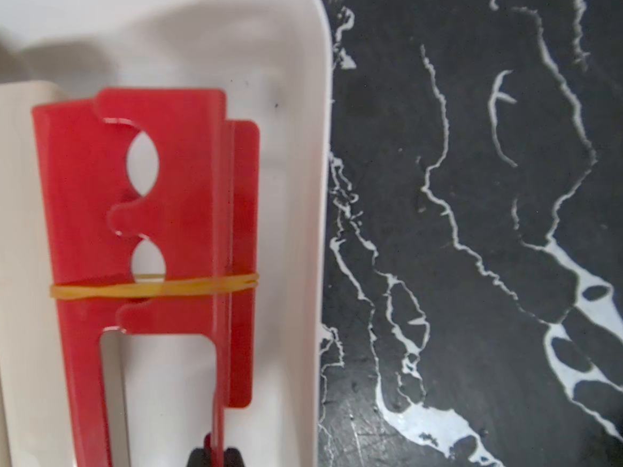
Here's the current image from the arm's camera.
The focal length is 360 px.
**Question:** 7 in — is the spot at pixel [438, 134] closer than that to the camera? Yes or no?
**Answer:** yes

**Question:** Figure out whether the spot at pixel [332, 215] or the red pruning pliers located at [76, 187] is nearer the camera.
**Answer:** the red pruning pliers located at [76, 187]

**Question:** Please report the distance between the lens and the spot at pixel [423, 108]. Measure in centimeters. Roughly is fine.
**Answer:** 13 cm

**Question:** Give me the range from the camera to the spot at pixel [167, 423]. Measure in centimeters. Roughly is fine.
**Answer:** 12 cm

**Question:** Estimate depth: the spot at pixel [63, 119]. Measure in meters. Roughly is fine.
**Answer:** 0.06 m

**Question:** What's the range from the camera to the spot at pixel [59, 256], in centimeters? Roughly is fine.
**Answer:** 7 cm

